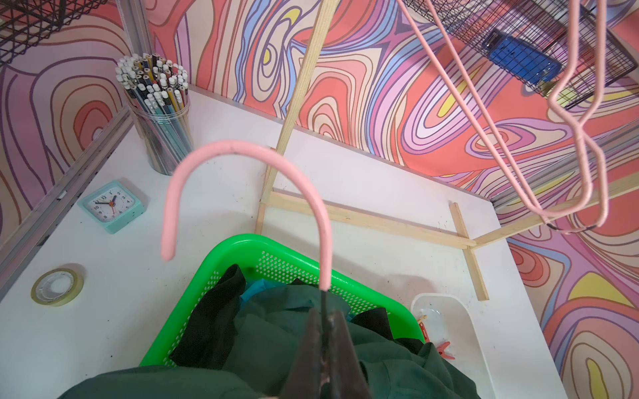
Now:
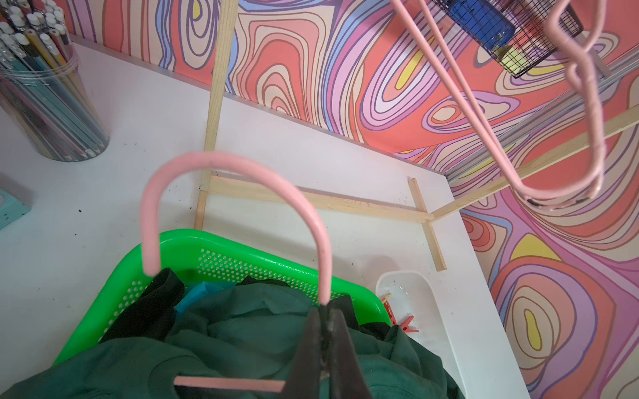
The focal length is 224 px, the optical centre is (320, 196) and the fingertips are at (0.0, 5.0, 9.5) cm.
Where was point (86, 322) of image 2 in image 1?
[184, 298]
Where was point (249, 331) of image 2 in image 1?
[298, 322]
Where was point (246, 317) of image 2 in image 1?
[297, 311]
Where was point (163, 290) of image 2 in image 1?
[233, 281]
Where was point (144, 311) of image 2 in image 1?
[220, 295]
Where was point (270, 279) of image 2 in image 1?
[314, 284]
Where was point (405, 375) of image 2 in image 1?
[437, 385]
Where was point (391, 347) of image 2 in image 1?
[424, 361]
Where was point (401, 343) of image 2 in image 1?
[433, 359]
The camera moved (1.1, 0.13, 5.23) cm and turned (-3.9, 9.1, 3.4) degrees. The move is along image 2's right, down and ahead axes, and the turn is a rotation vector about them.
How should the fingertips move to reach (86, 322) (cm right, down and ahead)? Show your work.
Same point in image 1: (184, 298)
Lens distortion: small
With the camera's turn undone = (184, 298) rotated by (3.9, -9.1, -3.4) degrees = (142, 300)
Shift in x = 142 - 86 = 56 px
Pixels from centre = 142 - 320 = -178 px
Depth = (focal length × move right - pixels from centre × move ahead) / shift = (224 × 1.1 - (-178) × 5.23) / 56 = (246.4 - (-930.94)) / 56 = 1177.34 / 56 = 21.0 cm
Right of the camera ≈ -22.1 cm
Down from the camera ≈ 11.1 cm
Offset = (right, down, depth) - fingertips = (-22.1, 11.1, 21.0) - (0.0, 5.0, 9.5) = (-22.1, 6.1, 11.5) cm
Would the fingertips close on that exact spot? no
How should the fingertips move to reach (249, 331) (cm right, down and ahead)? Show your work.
Same point in image 1: (298, 322)
Lens distortion: small
With the camera's turn undone = (298, 322) rotated by (3.9, -9.1, -3.4) degrees = (270, 308)
Shift in y = 308 - 331 = -23 px
Pixels from centre = 308 - 196 = 112 px
Depth = (focal length × move down - pixels from centre × move ahead) / shift = (224 × 0.13 - 112 × 5.23) / (-23) = (29.12 - 585.76) / (-23) = -556.64 / (-23) = 24.2 cm
Right of the camera ≈ -7.7 cm
Down from the camera ≈ 13.7 cm
Offset = (right, down, depth) - fingertips = (-7.7, 13.7, 24.2) - (0.0, 5.0, 9.5) = (-7.7, 8.7, 14.7) cm
Would the fingertips close on that exact spot? no
